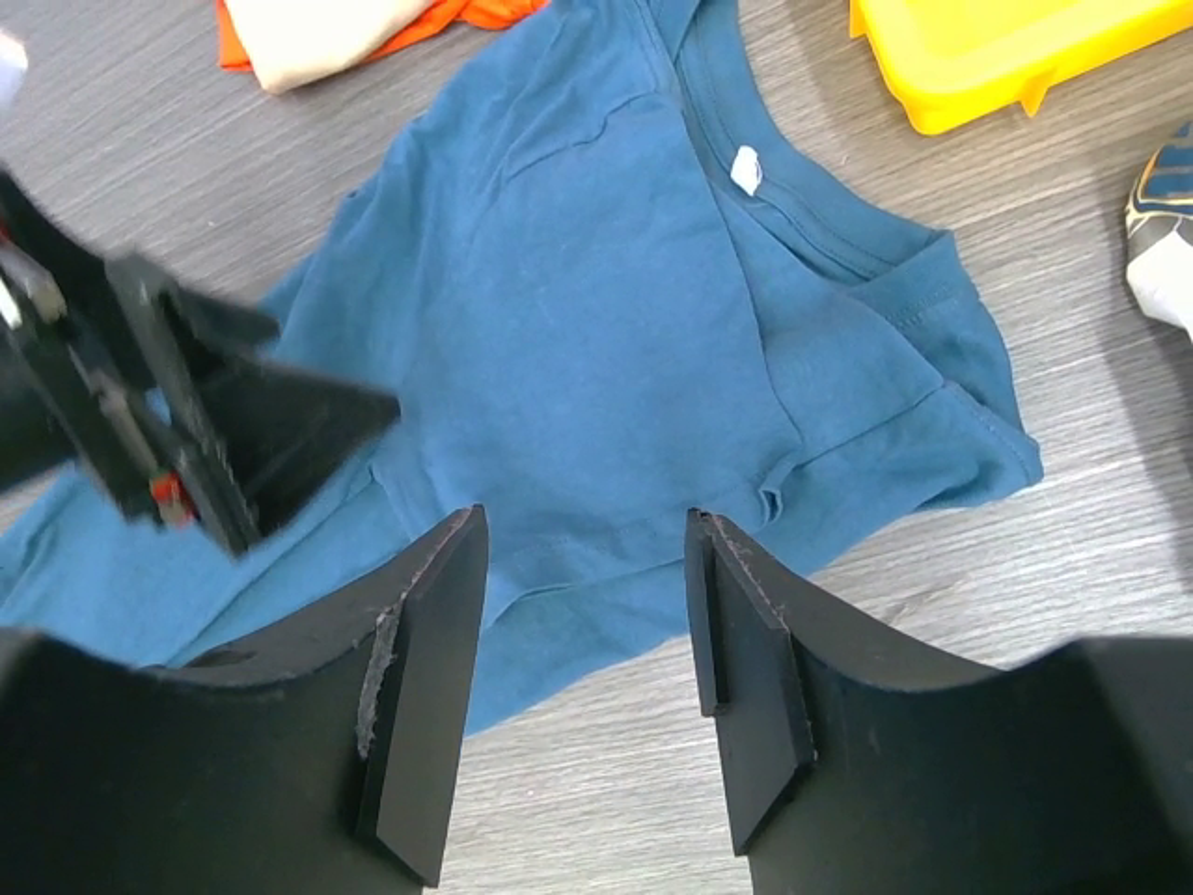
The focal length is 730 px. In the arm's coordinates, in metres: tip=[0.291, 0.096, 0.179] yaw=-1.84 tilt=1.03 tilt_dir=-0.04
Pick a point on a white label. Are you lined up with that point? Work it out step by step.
White label: pixel (748, 168)
Going straight down, the gripper lands at: (729, 535)
Error right in the picture ≈ 0.012 m
Error up in the picture ≈ 0.152 m
Picture right, in the arm's axes = (cos(yaw), sin(yaw)) = (cos(-1.84), sin(-1.84)) = (-0.266, -0.964)
Picture up, in the arm's axes = (-sin(yaw), cos(yaw)) = (0.964, -0.266)
Move = error right × picture right + error up × picture up = 0.012 × (-0.266, -0.964) + 0.152 × (0.964, -0.266) = (0.143, -0.052) m
Goal = tip + move = (0.291, 0.096) + (0.143, -0.052) = (0.434, 0.044) m
Length of the move = √(0.143² + (-0.052)²) = 0.152 m
Lined up (within 0.02 m)? 0.152 ≥ 0.02, so no
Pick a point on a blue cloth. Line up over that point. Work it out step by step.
Blue cloth: pixel (619, 340)
Going straight down, the gripper lands at: (729, 535)
Error right in the picture ≈ -0.046 m
Error up in the picture ≈ 0.085 m
Picture right, in the arm's axes = (cos(yaw), sin(yaw)) = (cos(-1.84), sin(-1.84)) = (-0.266, -0.964)
Picture up, in the arm's axes = (-sin(yaw), cos(yaw)) = (0.964, -0.266)
Move = error right × picture right + error up × picture up = -0.046 × (-0.266, -0.964) + 0.085 × (0.964, -0.266) = (0.094, 0.022) m
Goal = tip + move = (0.291, 0.096) + (0.094, 0.022) = (0.385, 0.118) m
Length of the move = √(0.094² + 0.022²) = 0.097 m
Already lined up (within 0.02 m)? 0.097 ≥ 0.02, so no
